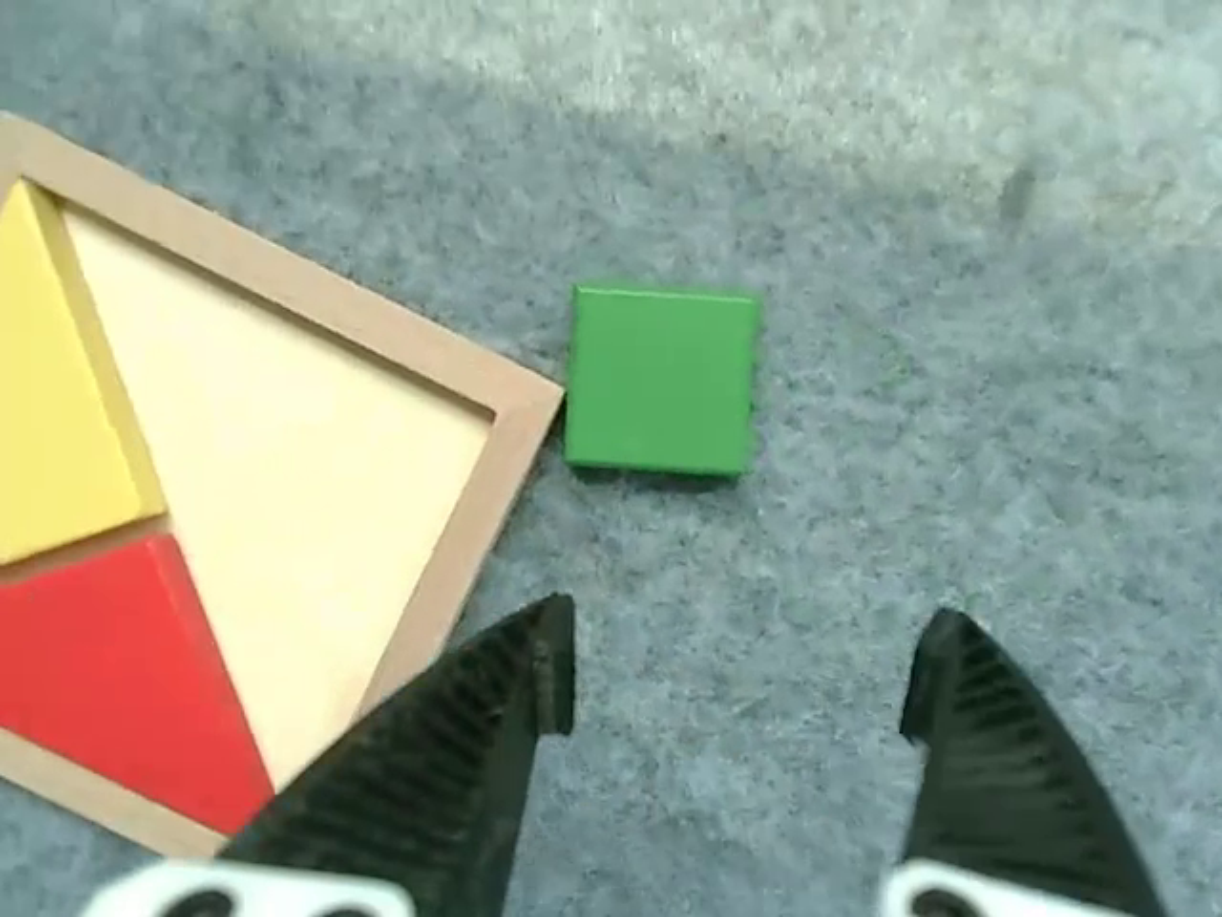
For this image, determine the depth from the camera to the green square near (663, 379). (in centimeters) 16.1
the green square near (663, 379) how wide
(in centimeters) 3.5
